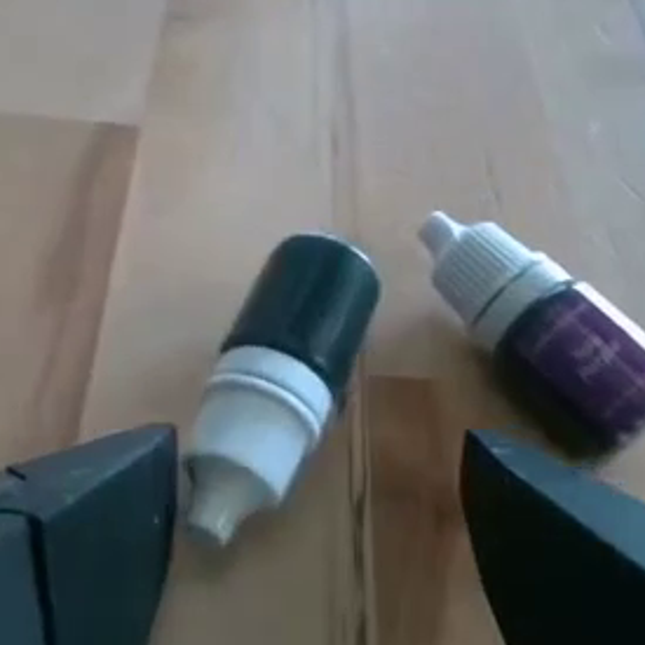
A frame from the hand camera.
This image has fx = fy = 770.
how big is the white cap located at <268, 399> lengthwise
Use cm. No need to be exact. 3 cm end to end.
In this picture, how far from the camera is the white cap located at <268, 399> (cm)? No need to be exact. 11 cm, roughly.
